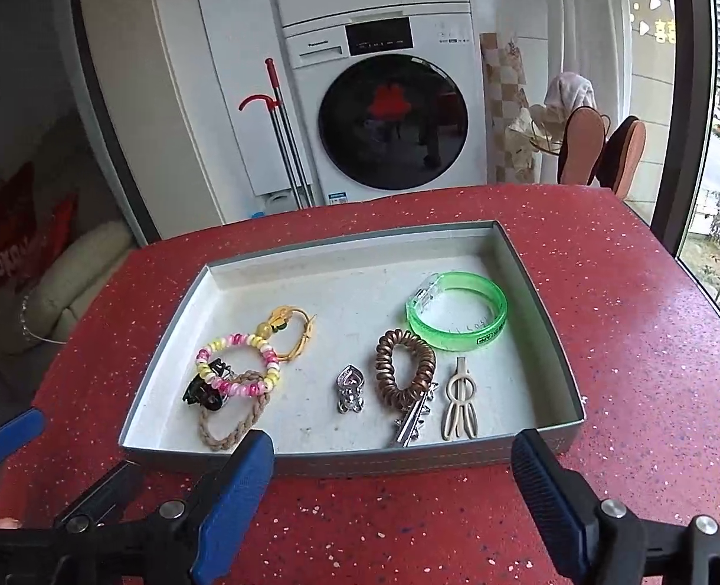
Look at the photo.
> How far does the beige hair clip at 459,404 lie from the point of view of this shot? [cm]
20.3 cm.
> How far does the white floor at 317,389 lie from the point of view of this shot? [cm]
23.9 cm.
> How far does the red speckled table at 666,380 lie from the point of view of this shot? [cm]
18.2 cm.
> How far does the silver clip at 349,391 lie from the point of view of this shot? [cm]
22.5 cm.
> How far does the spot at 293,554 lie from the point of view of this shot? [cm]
15.7 cm.
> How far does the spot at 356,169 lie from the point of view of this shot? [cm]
123.2 cm.
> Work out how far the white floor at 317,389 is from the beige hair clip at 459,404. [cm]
9.5 cm.
